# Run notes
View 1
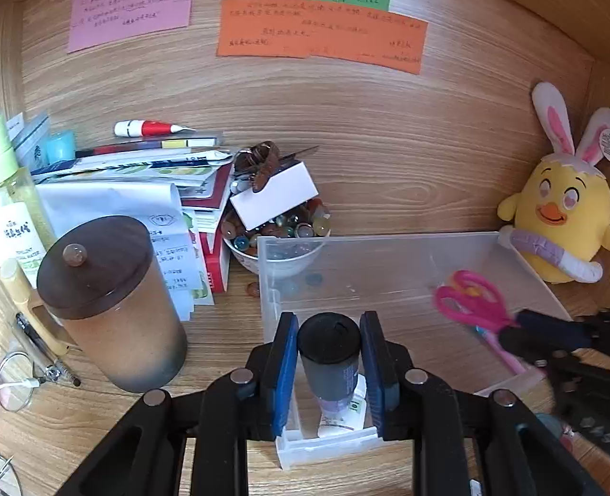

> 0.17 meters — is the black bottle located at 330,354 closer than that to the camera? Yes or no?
yes
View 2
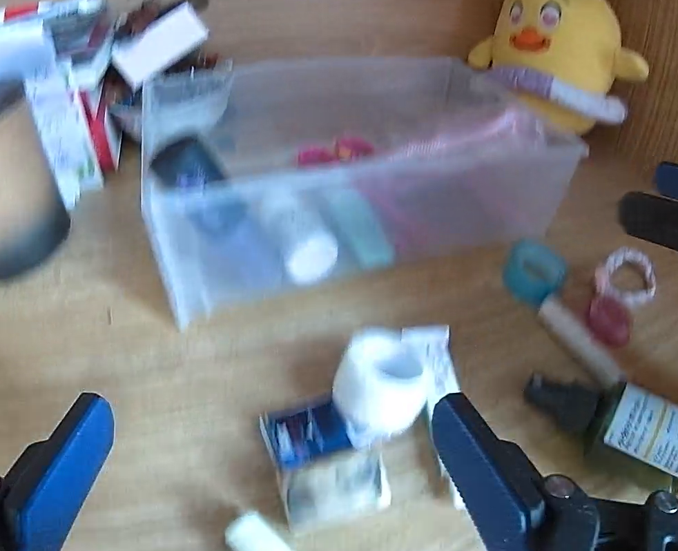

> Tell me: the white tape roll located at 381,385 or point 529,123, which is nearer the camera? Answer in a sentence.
The white tape roll located at 381,385 is closest.
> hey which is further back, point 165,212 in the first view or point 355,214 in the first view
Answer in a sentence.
Point 355,214 in the first view is further.
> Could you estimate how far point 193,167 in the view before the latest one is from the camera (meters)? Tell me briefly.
Estimated at 0.192 meters.
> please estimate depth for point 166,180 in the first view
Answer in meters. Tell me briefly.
0.165 meters from the camera.
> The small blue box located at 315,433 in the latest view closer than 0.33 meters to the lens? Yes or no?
yes
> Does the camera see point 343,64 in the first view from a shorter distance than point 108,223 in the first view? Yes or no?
no
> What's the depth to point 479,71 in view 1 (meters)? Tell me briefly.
Close to 0.254 meters.
